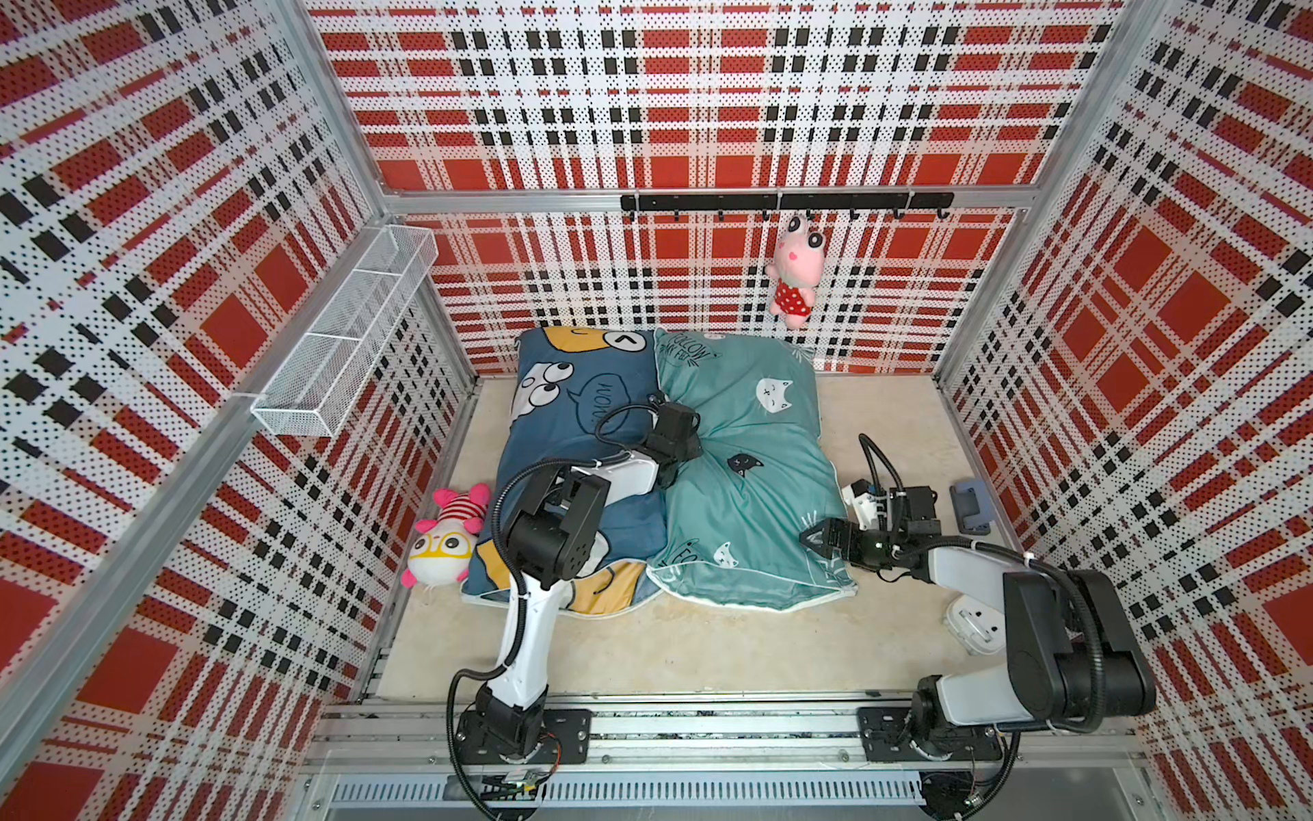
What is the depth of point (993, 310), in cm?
108.0
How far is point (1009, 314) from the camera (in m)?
1.027
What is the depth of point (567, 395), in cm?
99.1
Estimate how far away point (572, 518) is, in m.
0.582
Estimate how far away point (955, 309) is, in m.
1.131
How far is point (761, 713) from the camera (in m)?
0.779
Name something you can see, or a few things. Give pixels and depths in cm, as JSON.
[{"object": "blue cartoon pillowcase pillow", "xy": [578, 393], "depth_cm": 99.7}]
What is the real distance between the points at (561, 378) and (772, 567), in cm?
55.0
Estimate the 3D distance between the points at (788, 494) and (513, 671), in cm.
52.7
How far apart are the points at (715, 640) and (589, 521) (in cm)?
39.3
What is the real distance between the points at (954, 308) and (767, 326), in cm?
41.7
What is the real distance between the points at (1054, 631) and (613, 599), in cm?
64.1
